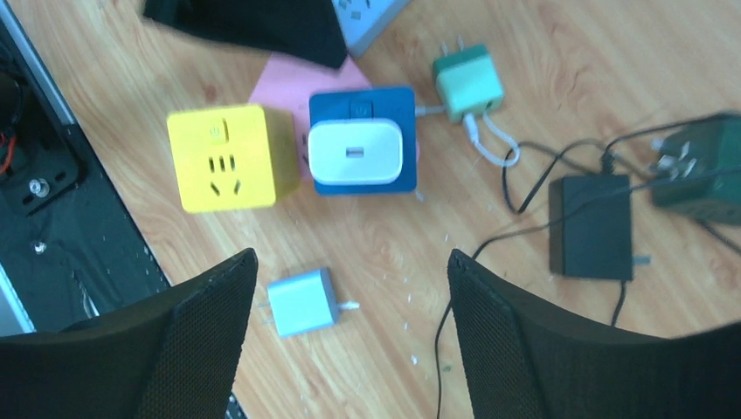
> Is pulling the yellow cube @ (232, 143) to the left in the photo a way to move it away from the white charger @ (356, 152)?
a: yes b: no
a: yes
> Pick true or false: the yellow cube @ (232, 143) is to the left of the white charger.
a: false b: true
b: true
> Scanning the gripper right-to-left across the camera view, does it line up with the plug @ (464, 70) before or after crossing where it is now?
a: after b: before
b: before
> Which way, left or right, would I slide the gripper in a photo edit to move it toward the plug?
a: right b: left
a: right
